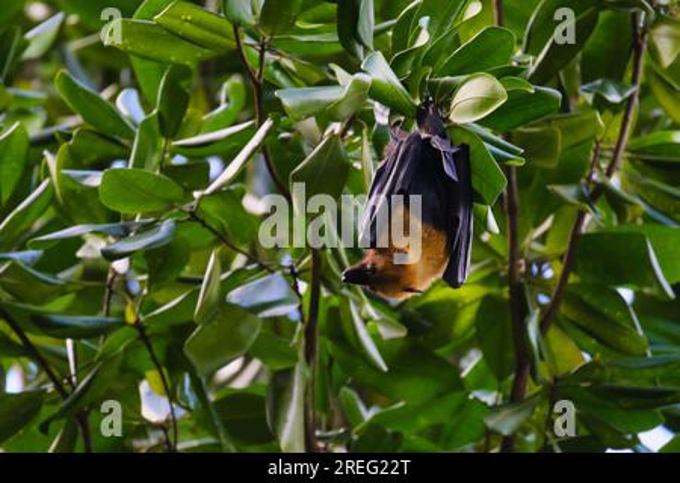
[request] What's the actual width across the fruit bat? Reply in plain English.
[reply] To grasp the fruit bat, the gripper must open about 0.12 m.
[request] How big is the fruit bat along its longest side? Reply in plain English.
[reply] Taking its longest dimension, the fruit bat measures about 0.23 m.
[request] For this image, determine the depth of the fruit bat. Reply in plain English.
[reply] In this image, the depth of the fruit bat is roughly 2.09 m.
